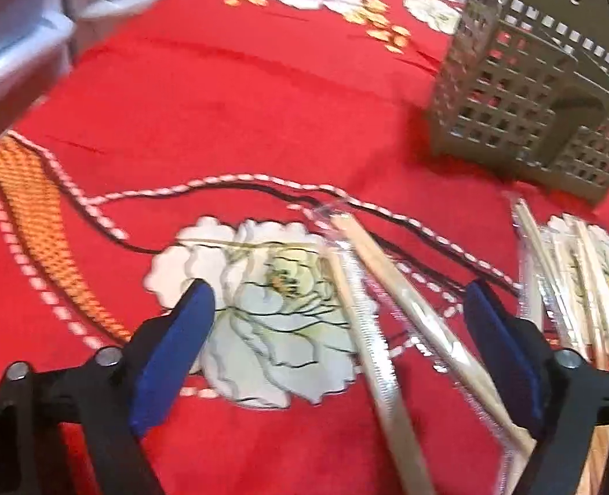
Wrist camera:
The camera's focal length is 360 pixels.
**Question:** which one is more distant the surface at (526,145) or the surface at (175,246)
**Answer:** the surface at (526,145)

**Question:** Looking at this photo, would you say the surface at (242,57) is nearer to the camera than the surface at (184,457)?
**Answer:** no

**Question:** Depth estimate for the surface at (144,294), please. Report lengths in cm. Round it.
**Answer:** roughly 14 centimeters

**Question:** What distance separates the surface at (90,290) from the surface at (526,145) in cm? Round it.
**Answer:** roughly 27 centimeters

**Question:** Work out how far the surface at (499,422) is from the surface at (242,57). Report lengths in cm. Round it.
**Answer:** roughly 29 centimeters

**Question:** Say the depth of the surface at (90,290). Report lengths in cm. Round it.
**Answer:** roughly 14 centimeters

